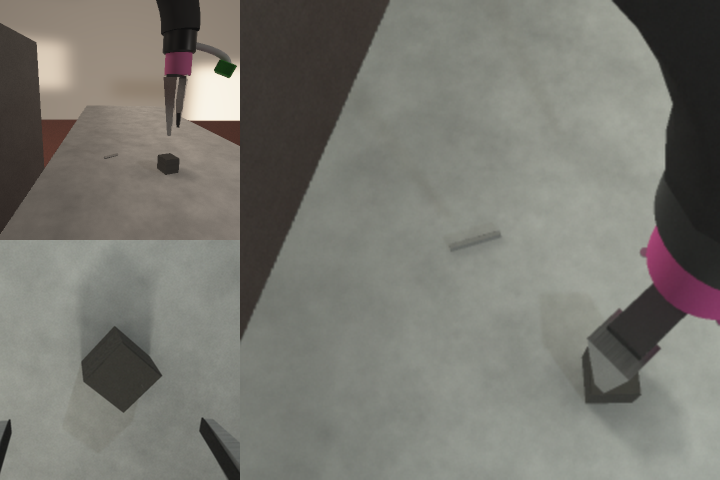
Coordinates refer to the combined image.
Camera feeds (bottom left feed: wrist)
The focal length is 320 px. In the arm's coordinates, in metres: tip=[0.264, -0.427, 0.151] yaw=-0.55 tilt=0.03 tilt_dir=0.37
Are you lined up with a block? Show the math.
Block: pixel (119, 370)
Spot straight below the gripper: (95, 374)
Offset right in the image ≈ 0.014 m
Offset up in the image ≈ 0.003 m
Image right, in the arm's axes = (cos(yaw), sin(yaw)) = (cos(-0.55), sin(-0.55)) = (0.853, -0.523)
Image up, in the arm's axes = (-sin(yaw), cos(yaw)) = (0.523, 0.853)
Move = offset right × image right + offset up × image up = 0.014 × (0.853, -0.523) + 0.003 × (0.523, 0.853) = (0.014, -0.005) m
New position = tip + move = (0.264, -0.427) + (0.014, -0.005) = (0.278, -0.432) m
Distance to move = √(0.014² + (-0.005)²) = 0.015 m
Lined up (within 0.02 m)? 0.015 < 0.02, so yes
